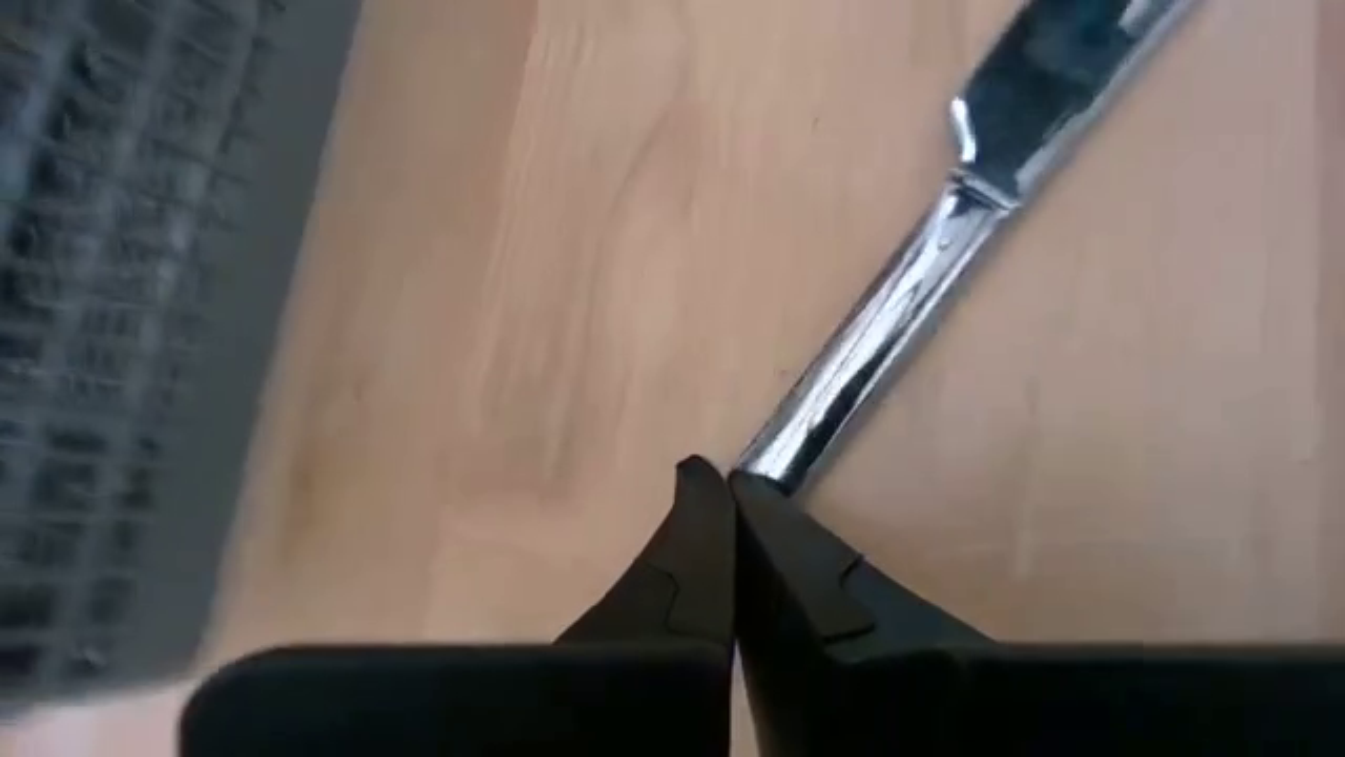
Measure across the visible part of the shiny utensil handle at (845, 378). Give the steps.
Actual span ≈ 5.1 cm
Edges: (770, 478), (984, 197)
Apparent span = √((984 − 770)² + (478 − 197)²) = 353 px
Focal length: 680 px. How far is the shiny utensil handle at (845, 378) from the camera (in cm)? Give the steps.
Distance = focal length × actual span ÷ apparent span = 680 × 5.1 ÷ 353 = 9.8 cm
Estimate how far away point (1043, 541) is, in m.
0.087
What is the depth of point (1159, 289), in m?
0.088
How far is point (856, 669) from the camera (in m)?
0.055
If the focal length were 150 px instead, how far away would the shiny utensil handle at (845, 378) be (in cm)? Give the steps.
Distance = focal length × actual span ÷ apparent span = 150 × 5.1 ÷ 353 = 2.2 cm
